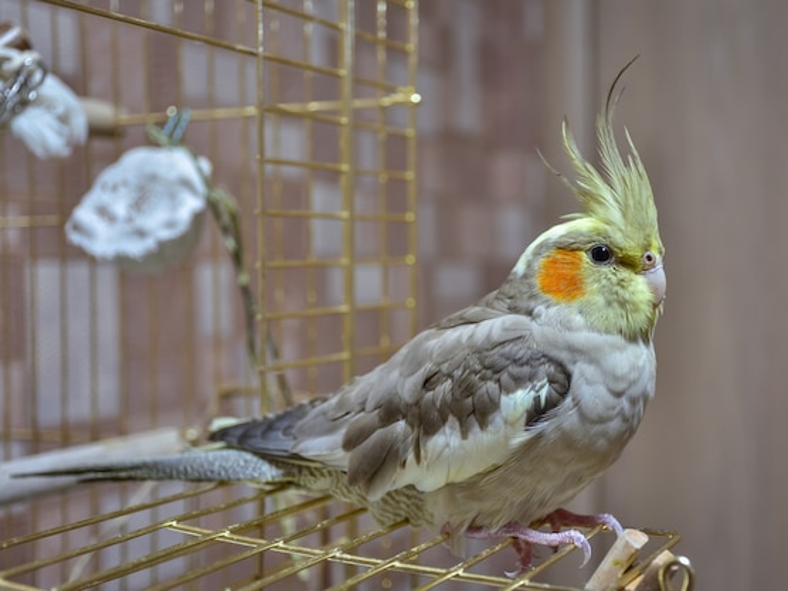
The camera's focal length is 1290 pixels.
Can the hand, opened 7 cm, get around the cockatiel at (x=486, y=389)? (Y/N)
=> N
